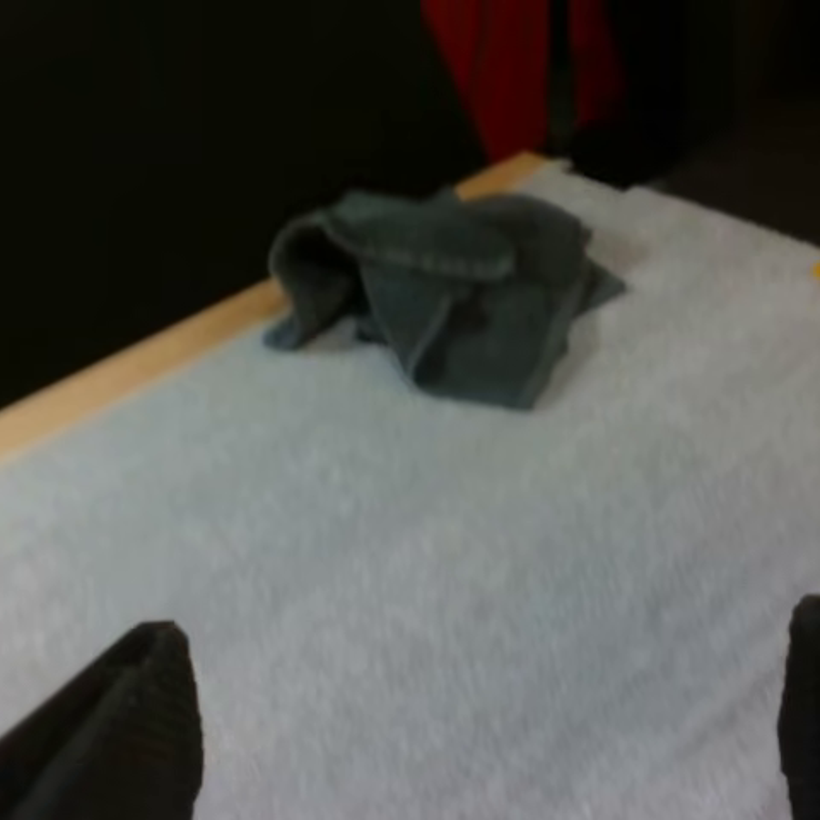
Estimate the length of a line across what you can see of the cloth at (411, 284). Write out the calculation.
Physical size: about 21.6 cm
Opposite edges: (271, 261), (579, 312)
Apparent size = sqrt((579 - 271)^2 + (312 - 261)^2) = 312 px
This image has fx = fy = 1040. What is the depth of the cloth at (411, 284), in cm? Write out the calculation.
Depth = focal length * physical size / apparent size = 1040 * 21.6 / 312 = 72.0 cm
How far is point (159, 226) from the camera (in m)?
1.224
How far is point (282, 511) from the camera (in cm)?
60.1
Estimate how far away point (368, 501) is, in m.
0.601
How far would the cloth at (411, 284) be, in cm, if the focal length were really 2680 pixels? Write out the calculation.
Depth = focal length * physical size / apparent size = 2680 * 21.6 / 312 = 185.5 cm
